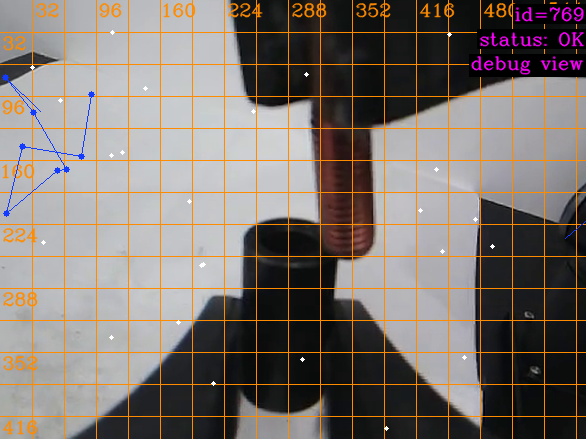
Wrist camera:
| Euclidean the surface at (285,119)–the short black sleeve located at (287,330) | 26.9 inches |
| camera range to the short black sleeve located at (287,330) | 4.3 inches |
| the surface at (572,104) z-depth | 25.9 inches |
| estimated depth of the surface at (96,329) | 16.7 inches |
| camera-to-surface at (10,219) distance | 20.0 inches |
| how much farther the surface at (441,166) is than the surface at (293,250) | 24.6 inches |
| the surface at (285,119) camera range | 30.5 inches |
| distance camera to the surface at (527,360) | 18.9 inches |
